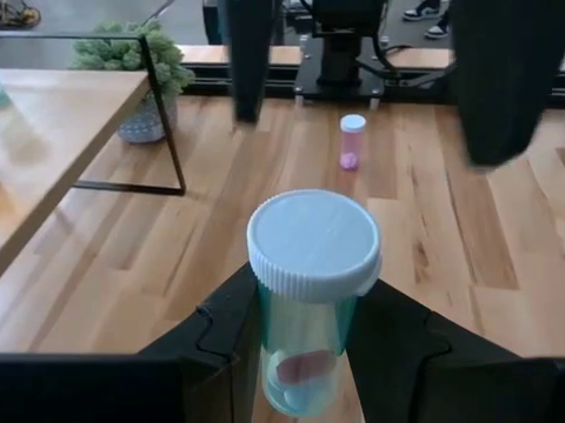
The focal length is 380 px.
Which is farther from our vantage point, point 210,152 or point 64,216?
point 210,152

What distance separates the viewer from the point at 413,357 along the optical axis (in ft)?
0.205

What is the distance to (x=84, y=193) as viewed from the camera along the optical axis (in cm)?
44.6

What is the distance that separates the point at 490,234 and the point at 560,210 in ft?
0.279

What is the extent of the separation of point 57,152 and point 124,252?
0.149 m

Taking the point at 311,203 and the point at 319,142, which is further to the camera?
the point at 319,142

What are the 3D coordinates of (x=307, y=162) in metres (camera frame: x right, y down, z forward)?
(0.030, -0.059, 0.466)

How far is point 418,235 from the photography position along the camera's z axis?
378 millimetres

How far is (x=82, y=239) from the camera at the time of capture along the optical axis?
0.396 metres

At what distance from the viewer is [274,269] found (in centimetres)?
7.6

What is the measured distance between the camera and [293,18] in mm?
2438

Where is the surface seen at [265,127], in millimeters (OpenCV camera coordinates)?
(-24, -115, 523)

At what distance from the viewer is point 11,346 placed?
314 mm

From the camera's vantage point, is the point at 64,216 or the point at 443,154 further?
the point at 443,154

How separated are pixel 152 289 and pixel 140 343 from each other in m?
0.053

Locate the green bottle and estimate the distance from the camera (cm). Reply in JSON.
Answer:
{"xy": [311, 306], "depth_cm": 8.1}

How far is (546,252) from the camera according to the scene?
0.357 meters

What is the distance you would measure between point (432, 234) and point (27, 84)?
1.316 feet
